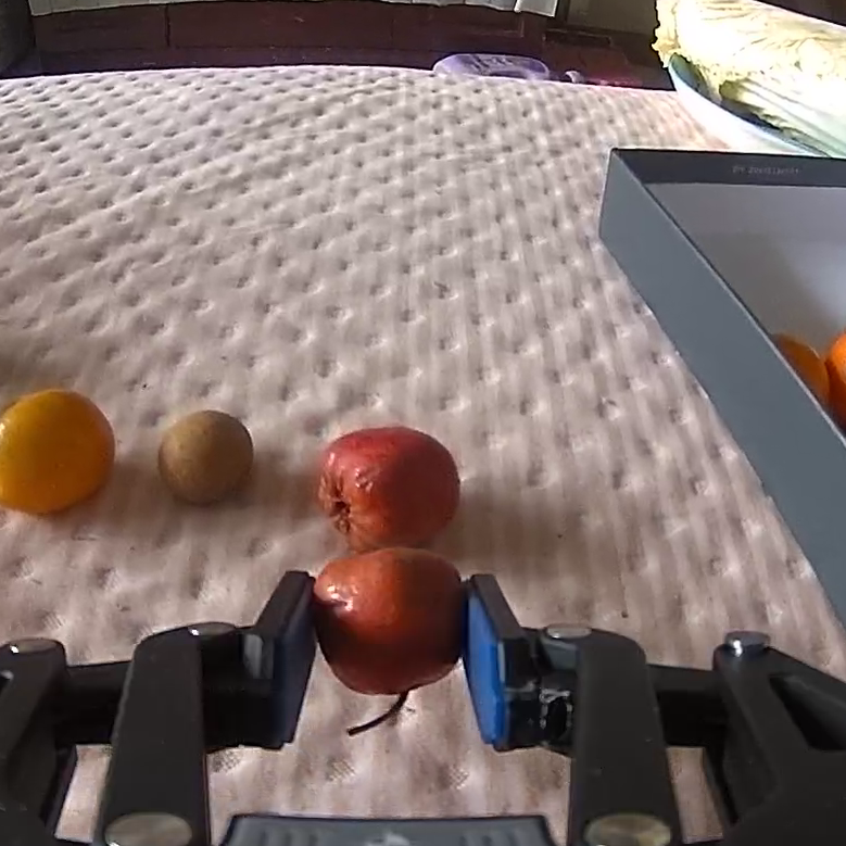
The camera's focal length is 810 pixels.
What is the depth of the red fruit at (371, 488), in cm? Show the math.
True size ~ 3.5 cm
Edge pixels: (318, 493), (458, 481)
Size in the image = sqrt((458 - 318)**2 + (493 - 481)**2) = 141 px
Distance = focal length * true size / size in the image = 810 * 3.5 / 141 = 20.1 cm
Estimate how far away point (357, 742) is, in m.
0.170
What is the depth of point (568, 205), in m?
0.359
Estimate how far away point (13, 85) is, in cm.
46.6
